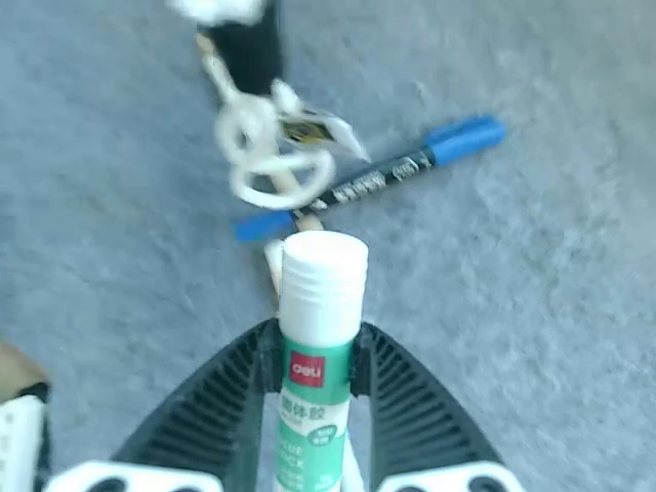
Of the two, the blue marker located at (381, 177) and the glue stick located at (323, 292), the farther is the blue marker.
Between pixel (322, 288) and pixel (558, 438), the one that comes first in depth is pixel (322, 288).
Relative to the camera, pixel (459, 147) sits at a depth of 22.9 centimetres.
Between pixel (536, 41) and pixel (189, 344), the distance is 23.8 centimetres.
Taking depth into account, the blue marker located at (381, 177) and the glue stick located at (323, 292) are 13.5 centimetres apart.
The z-distance from the camera to pixel (76, 312) is 23.5 centimetres.
The real-world distance between pixel (394, 412) and pixel (558, 438) is approximately 17.2 centimetres.
Relative to the camera, pixel (189, 344) sits at a depth of 23.2 centimetres.
